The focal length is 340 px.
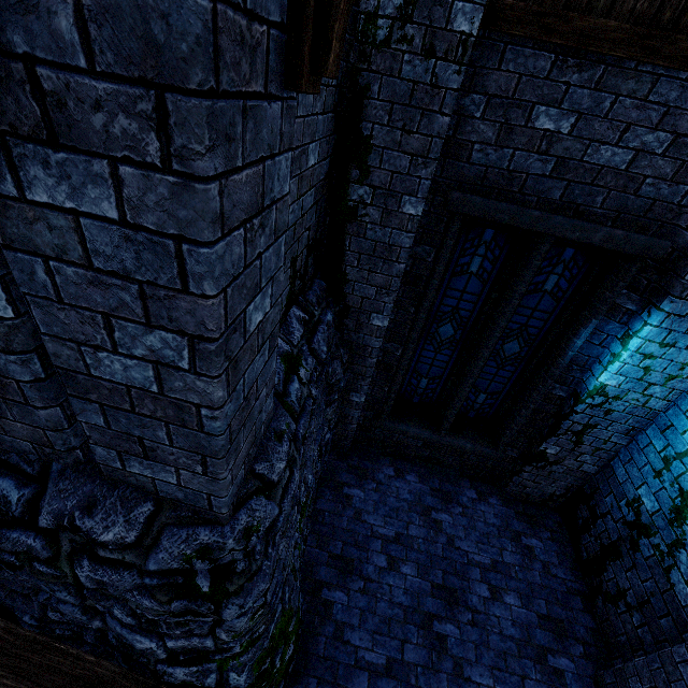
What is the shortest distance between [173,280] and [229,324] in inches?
10.7

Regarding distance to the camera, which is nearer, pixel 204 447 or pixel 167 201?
pixel 167 201

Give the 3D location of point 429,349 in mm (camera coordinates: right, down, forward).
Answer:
(1356, 94, 5457)

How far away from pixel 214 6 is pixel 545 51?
353 centimetres

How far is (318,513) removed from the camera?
536 cm

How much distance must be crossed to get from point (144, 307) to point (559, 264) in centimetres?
473

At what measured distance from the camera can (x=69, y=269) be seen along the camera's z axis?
1190mm

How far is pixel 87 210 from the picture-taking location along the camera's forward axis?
3.43 feet

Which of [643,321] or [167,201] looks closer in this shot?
[167,201]

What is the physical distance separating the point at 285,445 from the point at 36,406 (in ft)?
5.07

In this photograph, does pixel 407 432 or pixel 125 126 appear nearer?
pixel 125 126

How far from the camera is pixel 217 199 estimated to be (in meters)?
1.01

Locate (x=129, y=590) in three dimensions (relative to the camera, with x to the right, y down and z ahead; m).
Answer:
(-1.42, 1.63, 2.28)

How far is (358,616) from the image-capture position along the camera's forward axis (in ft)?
14.5

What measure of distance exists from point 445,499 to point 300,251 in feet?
16.1

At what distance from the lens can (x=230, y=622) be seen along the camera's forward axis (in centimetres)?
240

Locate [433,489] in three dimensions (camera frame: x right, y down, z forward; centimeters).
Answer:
(158, 256, 604)

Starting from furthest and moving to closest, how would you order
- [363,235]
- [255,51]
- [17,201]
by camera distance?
[363,235], [17,201], [255,51]

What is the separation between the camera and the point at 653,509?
14.6 ft

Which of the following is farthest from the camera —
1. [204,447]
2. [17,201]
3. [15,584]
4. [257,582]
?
[15,584]

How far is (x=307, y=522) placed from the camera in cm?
477

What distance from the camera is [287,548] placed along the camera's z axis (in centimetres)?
329

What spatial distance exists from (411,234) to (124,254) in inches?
128
